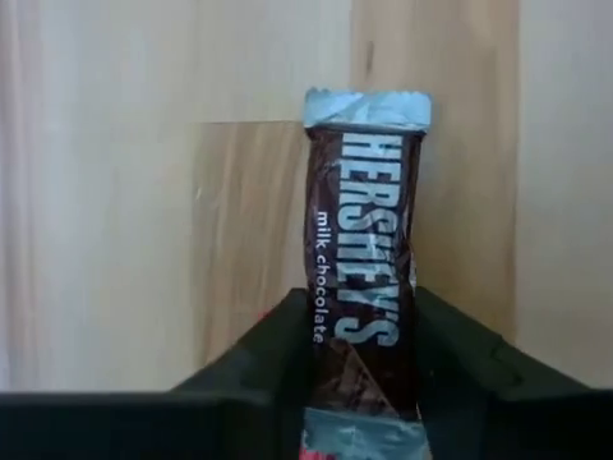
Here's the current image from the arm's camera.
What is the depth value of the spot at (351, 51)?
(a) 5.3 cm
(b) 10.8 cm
(b) 10.8 cm

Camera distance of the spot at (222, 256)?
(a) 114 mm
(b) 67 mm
(a) 114 mm

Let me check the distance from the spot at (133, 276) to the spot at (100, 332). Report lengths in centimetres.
1.9 cm

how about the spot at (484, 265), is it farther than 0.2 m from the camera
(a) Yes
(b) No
(b) No

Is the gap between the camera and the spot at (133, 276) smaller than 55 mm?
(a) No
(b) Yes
(a) No

